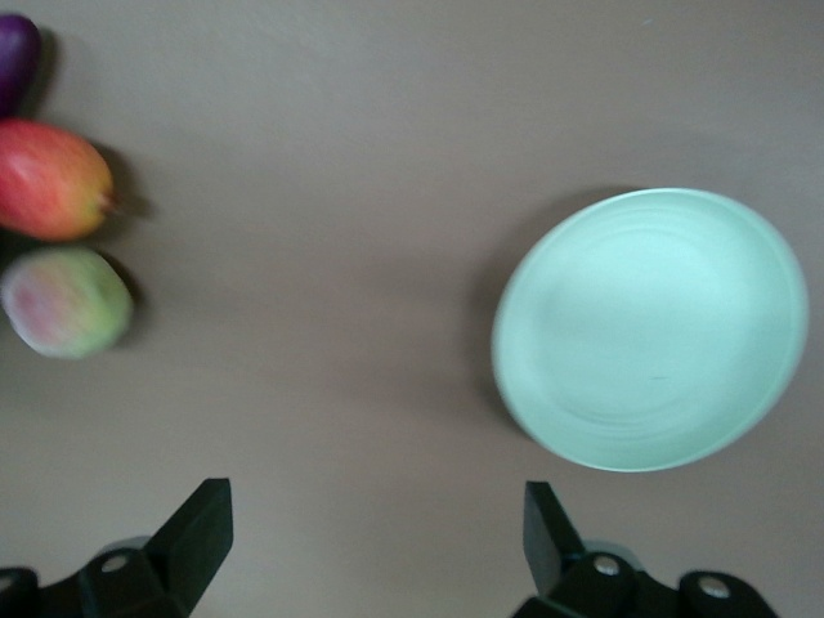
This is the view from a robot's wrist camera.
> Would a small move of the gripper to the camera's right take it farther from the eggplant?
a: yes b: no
a
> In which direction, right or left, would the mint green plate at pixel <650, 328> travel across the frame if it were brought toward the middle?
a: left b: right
a
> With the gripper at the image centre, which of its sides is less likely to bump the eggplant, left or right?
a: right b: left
a
